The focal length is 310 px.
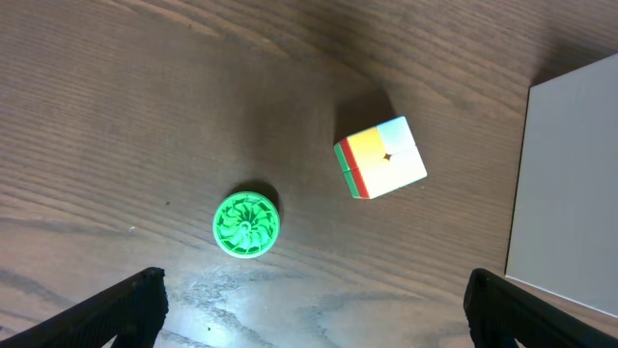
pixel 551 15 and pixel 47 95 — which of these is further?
pixel 551 15

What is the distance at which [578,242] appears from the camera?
0.24 meters

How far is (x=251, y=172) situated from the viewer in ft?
0.89

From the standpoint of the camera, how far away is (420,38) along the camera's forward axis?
29.6cm

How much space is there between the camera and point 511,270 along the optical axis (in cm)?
29.3

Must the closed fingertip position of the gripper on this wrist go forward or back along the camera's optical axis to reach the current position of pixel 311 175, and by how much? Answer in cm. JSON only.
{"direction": "forward", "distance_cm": 18.1}

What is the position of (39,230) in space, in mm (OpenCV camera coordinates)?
(-217, 45, 247)

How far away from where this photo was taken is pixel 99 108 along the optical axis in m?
0.26

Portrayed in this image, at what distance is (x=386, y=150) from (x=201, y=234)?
0.17m

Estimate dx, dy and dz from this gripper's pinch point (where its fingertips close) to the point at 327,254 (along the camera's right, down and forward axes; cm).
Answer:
(1.6, 3.6, 18.0)

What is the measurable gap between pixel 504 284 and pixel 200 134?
9.59 inches

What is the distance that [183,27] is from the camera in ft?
0.89

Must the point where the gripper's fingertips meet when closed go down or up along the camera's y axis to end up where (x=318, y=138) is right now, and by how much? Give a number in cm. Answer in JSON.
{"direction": "up", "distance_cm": 6.6}

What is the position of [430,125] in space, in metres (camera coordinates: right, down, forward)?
(0.112, -0.046, 0.293)

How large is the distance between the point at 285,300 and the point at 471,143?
22.4 cm

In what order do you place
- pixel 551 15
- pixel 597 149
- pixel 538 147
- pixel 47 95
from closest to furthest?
pixel 597 149 → pixel 47 95 → pixel 538 147 → pixel 551 15

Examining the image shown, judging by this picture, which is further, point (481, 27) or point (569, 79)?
point (481, 27)

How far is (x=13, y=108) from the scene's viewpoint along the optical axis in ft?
0.82

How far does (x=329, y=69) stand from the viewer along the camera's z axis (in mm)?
284

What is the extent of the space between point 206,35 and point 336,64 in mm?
117

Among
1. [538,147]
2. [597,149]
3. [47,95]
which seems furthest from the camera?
[538,147]

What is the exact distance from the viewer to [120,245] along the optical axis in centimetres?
25.4

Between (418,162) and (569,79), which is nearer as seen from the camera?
(418,162)

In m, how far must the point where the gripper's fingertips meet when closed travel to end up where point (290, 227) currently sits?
0.18

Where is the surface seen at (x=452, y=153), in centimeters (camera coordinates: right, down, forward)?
(13.3, -2.0, 29.5)

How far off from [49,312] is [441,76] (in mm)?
391

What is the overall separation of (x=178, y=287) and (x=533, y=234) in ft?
1.03
